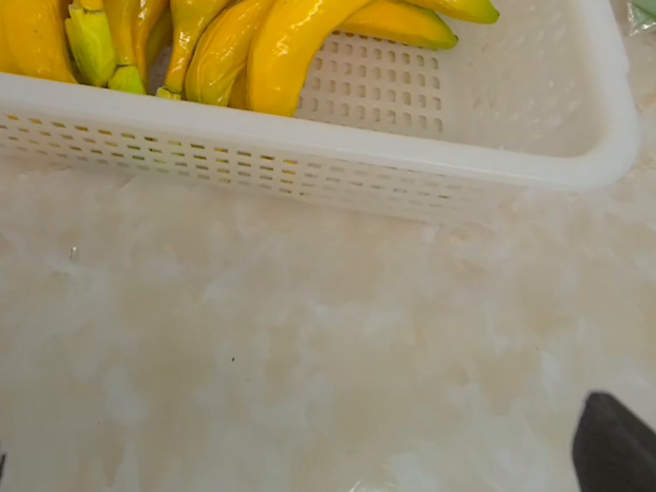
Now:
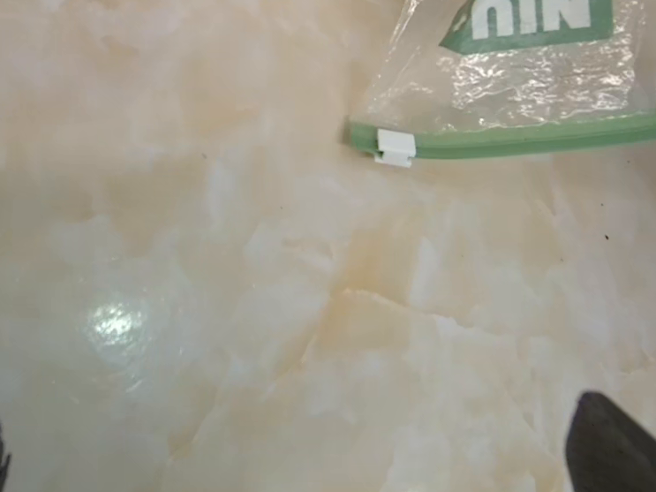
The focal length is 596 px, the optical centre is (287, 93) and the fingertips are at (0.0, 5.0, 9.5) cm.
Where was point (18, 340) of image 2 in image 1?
[433, 457]
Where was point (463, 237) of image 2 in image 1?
out of view
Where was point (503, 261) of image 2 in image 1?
out of view
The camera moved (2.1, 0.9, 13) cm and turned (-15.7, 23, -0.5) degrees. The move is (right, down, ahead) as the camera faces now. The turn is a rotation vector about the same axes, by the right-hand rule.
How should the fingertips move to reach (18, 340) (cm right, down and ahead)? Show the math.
In image 1: (433, 457)
Lens distortion: small
With the camera's turn undone = (433, 457) rotated by (15.7, -23, 0.5) degrees = (184, 256)
Disparity in x = 184 − 18 = 166 px
Pixels from centre = 184 − 287 = -103 px
Depth = (focal length × move right − pixels from centre × move ahead) / disparity = (596 × 2.1 − (-103) × 13) / 166 = (1251.6 − (-1339)) / 166 = 2590.6 / 166 = 15.6 cm
Right of the camera ≈ -7.0 cm
Down from the camera ≈ 6.1 cm
From the fingertips = (right, down, depth) − fingertips = (-7.0, 6.1, 15.6) − (0.0, 5.0, 9.5) = (-7.0, 1.1, 6.1) cm
Is that point where the fingertips would close? no
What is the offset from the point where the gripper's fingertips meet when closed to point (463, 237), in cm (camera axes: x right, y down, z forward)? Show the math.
In image 1: out of view, so can't triangulate
Estimated depth ≈ 22.9 cm
Right of the camera ≈ 6.8 cm
Down from the camera ≈ 5.2 cm
From the fingertips = (right, down, depth) − fingertips = (6.8, 5.2, 22.9) − (0.0, 5.0, 9.5) = (6.8, 0.2, 13.4) cm
Is that point where the fingertips would close? no
